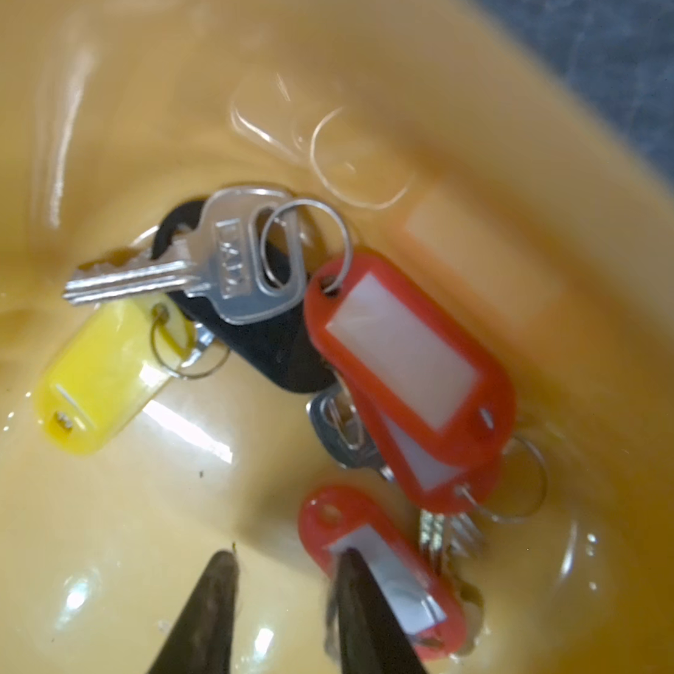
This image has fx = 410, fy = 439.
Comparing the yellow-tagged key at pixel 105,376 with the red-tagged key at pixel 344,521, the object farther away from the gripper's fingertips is the yellow-tagged key.
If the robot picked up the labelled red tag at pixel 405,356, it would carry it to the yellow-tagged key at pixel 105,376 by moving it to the left in the frame.
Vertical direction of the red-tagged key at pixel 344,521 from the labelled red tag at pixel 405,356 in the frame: down
